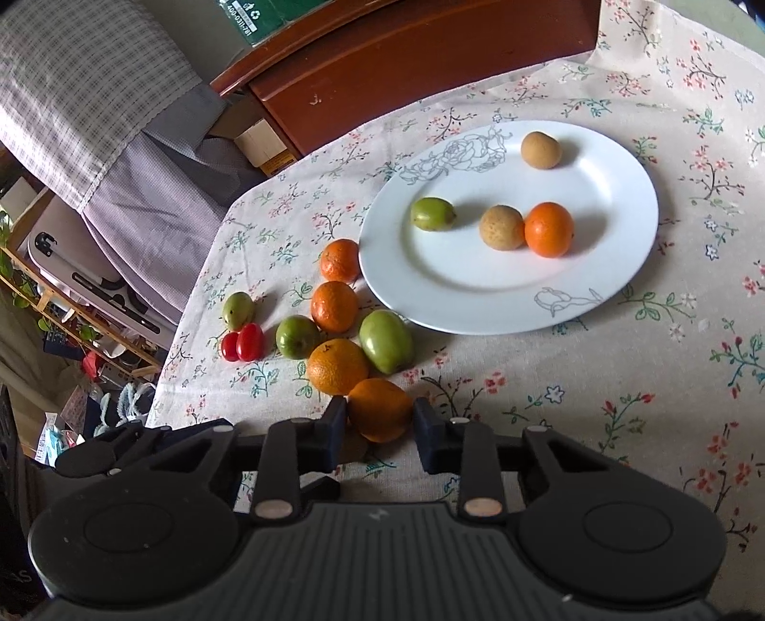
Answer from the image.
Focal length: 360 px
Would pulling the small orange @ (548, 229) to the right bring it closer to the centre of the photo? No.
If the small orange @ (548, 229) were slid sideways to the farther side edge of the photo, which edge would it reach, right or left? Left.
